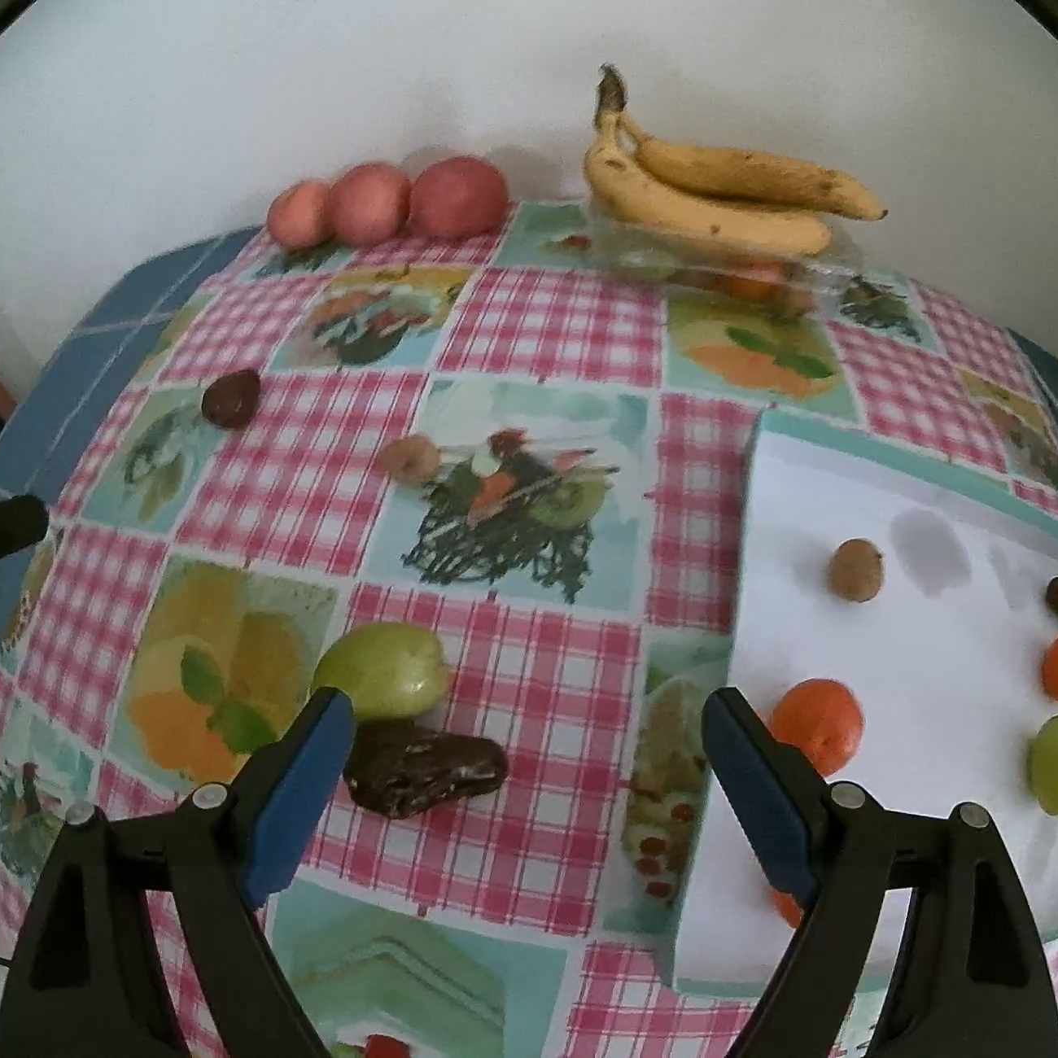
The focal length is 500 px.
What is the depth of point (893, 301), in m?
0.289
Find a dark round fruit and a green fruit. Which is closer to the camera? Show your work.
Dark round fruit: at (232, 397), depth: about 23.9 cm
Green fruit: at (382, 672), depth: about 15.6 cm
Comparison: 15.6 < 23.9
Closer: green fruit
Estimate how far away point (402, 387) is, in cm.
25.5
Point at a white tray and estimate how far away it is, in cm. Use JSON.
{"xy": [934, 652], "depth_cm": 16.8}
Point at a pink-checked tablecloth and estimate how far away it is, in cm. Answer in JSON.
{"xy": [552, 326], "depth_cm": 26.6}
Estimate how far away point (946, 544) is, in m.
0.189
